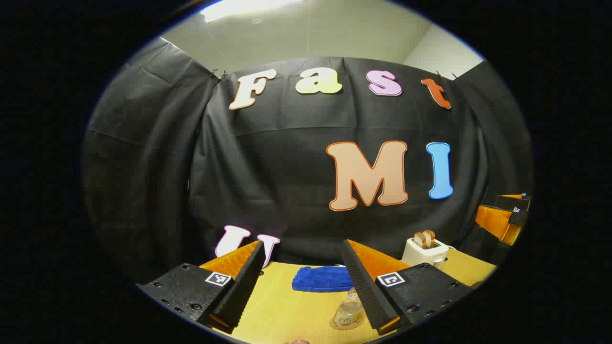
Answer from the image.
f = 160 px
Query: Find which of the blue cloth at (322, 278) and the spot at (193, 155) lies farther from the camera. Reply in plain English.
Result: the spot at (193, 155)
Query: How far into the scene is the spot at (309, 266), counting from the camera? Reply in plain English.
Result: The depth is 0.548 metres.
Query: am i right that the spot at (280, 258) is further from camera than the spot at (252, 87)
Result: no
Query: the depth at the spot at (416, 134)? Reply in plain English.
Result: Approximately 0.541 metres.
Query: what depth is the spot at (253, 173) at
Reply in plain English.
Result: The spot at (253, 173) sits about 0.627 metres away.
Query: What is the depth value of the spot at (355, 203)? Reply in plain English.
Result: Somewhere near 0.548 metres.
